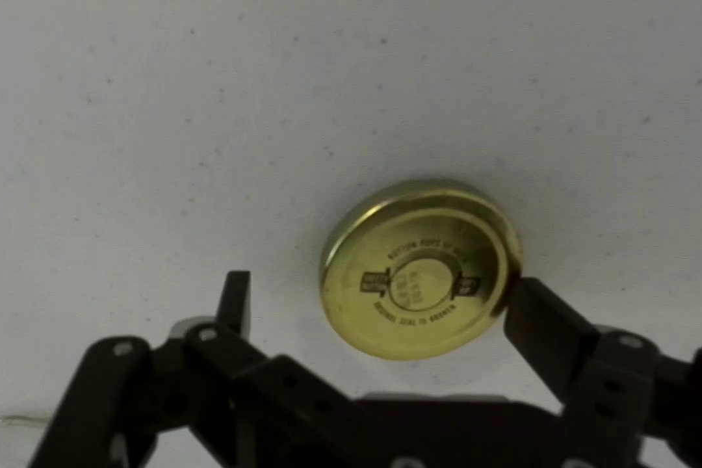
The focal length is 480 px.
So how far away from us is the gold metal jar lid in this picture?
I'd say 16 cm.

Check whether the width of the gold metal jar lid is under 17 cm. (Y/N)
Y

